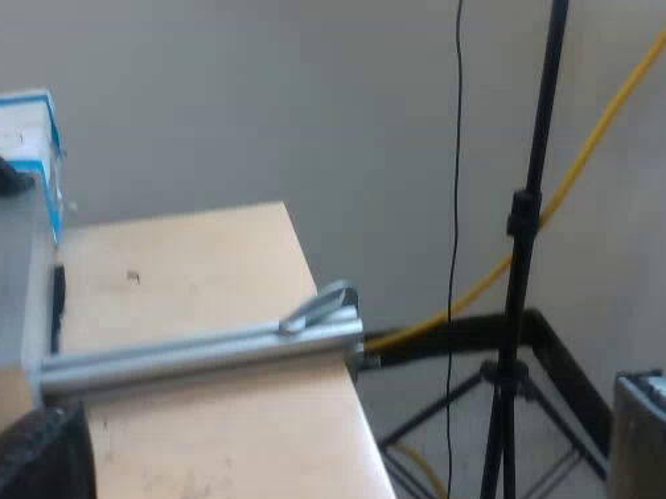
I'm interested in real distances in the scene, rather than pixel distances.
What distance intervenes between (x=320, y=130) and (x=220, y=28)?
0.749ft

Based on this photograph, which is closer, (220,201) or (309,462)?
(309,462)

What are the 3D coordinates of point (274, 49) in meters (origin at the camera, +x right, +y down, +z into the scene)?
(-0.087, -0.295, 1.199)

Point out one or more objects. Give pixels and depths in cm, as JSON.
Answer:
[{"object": "black tripod stand", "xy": [518, 281], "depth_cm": 101.5}]

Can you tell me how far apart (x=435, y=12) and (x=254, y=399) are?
811 millimetres

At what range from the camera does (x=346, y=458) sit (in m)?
0.56

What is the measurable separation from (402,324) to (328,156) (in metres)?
0.41

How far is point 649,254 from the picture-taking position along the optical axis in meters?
1.30

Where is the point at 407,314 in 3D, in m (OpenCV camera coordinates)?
(0.145, 0.127, 1.558)

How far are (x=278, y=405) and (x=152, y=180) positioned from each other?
743 mm

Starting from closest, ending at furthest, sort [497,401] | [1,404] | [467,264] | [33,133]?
[1,404] < [33,133] < [497,401] < [467,264]

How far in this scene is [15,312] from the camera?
0.57 m

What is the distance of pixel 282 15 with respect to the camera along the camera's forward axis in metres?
1.17

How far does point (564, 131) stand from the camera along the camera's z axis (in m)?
1.41

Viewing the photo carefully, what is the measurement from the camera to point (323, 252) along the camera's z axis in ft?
4.68

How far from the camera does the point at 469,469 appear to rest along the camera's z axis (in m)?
1.51

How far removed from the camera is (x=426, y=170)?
4.546 ft

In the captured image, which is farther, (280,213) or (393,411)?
(393,411)
